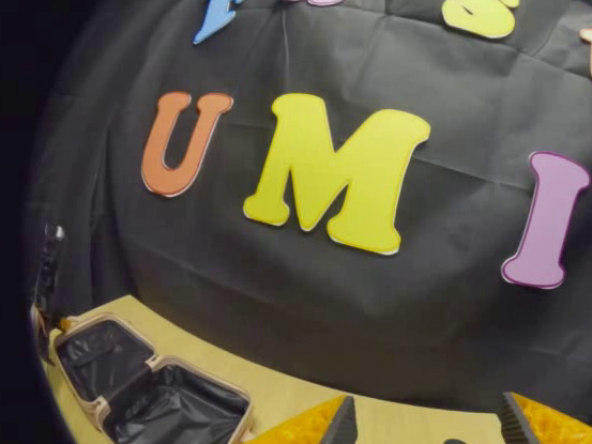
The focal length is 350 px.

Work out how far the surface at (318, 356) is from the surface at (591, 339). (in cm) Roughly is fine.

64

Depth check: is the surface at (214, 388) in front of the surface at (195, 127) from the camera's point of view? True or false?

True

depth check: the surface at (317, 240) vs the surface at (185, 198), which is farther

surface at (185, 198)

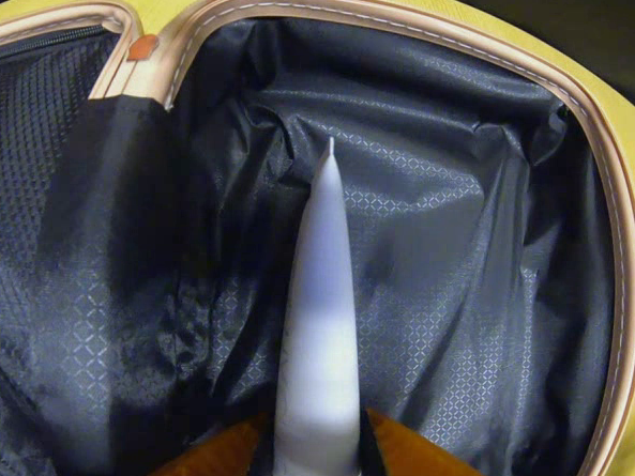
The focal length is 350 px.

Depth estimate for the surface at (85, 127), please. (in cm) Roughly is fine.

8

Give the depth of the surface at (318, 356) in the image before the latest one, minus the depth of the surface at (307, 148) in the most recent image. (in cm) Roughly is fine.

58

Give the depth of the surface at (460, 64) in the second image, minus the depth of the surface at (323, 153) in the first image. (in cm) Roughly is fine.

-57

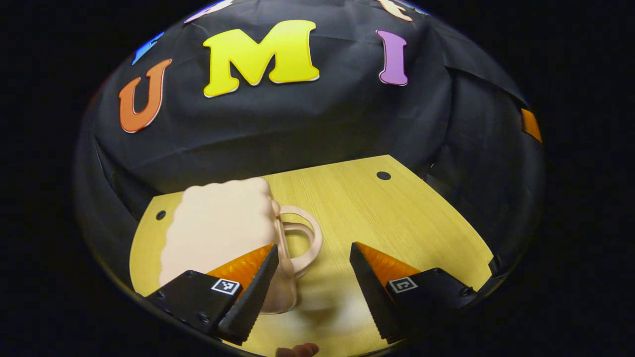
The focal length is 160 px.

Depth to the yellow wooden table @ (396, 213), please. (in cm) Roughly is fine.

38

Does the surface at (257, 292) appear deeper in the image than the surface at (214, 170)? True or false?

False

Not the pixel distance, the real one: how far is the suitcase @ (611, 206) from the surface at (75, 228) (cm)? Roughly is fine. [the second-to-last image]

22

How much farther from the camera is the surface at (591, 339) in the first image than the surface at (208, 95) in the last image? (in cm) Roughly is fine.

23

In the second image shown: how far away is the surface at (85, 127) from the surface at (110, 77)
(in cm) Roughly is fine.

2

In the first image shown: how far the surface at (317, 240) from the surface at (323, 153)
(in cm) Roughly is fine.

20

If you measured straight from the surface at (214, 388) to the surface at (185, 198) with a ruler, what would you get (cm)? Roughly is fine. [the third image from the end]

49

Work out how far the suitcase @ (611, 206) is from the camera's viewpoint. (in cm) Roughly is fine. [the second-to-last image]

13

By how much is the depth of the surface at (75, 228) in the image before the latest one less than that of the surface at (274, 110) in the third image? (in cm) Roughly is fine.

32

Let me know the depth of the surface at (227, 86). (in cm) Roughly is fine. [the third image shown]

31

